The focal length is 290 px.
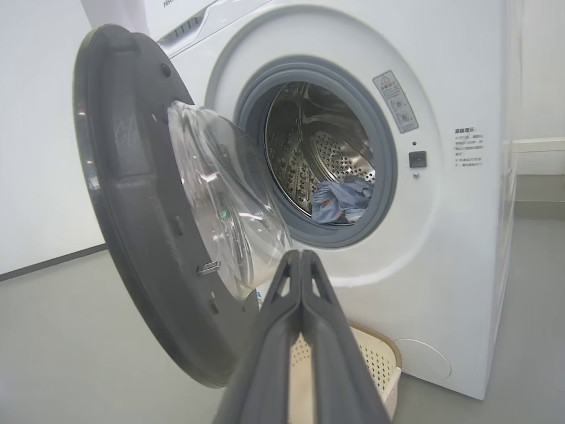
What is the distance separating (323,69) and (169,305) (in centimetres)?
37.1

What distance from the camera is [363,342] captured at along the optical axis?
0.564 m

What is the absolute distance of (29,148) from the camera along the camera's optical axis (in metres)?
1.614

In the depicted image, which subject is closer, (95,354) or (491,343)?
(491,343)

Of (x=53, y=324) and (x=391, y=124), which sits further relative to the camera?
(x=53, y=324)

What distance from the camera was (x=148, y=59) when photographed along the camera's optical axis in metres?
0.315

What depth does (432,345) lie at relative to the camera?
487mm

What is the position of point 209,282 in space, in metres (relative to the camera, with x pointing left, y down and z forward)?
(0.069, 0.066, 0.268)

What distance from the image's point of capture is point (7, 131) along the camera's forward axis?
5.142 feet

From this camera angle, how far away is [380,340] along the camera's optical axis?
527 mm

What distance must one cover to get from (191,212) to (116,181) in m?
0.070

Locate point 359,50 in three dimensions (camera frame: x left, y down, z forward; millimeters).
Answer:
(-100, -208, 386)

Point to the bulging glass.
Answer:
[226,218]

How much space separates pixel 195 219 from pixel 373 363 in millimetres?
486

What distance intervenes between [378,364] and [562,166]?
1116 mm

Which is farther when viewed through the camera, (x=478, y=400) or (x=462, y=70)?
(x=478, y=400)

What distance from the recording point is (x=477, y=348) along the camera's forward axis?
17.08 inches

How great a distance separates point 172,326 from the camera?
0.228 meters
